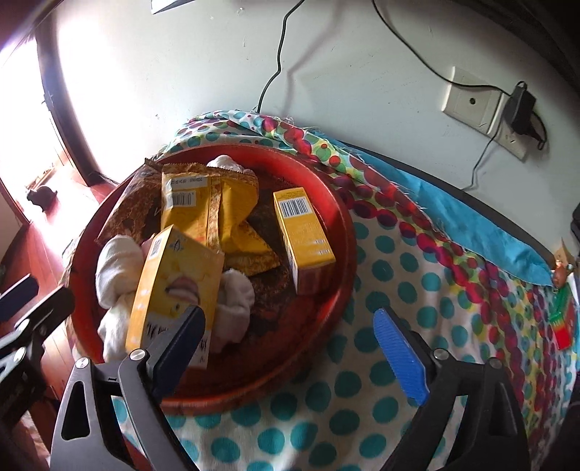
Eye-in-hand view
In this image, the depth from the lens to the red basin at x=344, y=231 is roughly 20 cm.
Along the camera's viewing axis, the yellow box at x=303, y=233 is 18 cm out.
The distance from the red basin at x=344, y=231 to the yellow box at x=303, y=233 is 4 cm.
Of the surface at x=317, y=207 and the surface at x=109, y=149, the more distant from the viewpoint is the surface at x=109, y=149.
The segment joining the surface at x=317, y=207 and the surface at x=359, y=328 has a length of 14 cm.
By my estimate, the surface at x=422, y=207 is 27 cm from the camera.
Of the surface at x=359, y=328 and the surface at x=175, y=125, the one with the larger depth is the surface at x=175, y=125.
